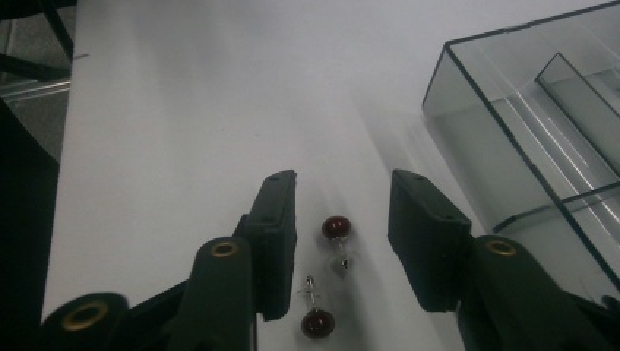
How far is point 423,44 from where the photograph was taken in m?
0.177

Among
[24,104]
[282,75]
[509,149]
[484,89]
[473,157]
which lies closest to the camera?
[509,149]

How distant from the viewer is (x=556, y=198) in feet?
0.280

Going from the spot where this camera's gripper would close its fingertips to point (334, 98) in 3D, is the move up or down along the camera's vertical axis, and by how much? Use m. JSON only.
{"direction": "up", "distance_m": 0.045}

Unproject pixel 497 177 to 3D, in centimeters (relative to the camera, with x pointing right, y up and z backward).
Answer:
(6.3, -0.1, -10.6)

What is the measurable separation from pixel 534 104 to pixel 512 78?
0.021 meters

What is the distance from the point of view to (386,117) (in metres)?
0.154

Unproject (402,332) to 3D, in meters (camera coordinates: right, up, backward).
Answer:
(0.033, -0.055, -0.111)

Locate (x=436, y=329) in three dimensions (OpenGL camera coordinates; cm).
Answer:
(4.5, -5.4, -11.1)

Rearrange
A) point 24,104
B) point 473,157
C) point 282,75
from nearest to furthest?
point 473,157 → point 282,75 → point 24,104

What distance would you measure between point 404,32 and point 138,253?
0.176 meters

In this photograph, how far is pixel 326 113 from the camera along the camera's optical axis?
0.511 ft

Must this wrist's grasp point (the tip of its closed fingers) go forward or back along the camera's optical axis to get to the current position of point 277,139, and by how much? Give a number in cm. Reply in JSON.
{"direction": "forward", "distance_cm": 3.7}

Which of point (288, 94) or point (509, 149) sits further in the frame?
point (288, 94)

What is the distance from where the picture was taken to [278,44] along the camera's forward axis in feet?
0.586

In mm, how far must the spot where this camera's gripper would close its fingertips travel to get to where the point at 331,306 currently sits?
41

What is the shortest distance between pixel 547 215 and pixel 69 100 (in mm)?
211

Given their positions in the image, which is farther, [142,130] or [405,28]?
[405,28]

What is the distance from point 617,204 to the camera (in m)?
0.126

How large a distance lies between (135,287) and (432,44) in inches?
7.34

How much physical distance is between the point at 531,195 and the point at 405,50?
0.367ft

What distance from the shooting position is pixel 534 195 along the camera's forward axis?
0.092 metres

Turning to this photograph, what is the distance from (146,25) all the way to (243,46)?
6.2 centimetres

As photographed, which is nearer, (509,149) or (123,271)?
(509,149)

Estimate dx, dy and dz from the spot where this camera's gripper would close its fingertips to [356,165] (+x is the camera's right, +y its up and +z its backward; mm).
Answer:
(12, 11, -30)

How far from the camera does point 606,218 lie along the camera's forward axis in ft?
0.410

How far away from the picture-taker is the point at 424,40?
179 mm
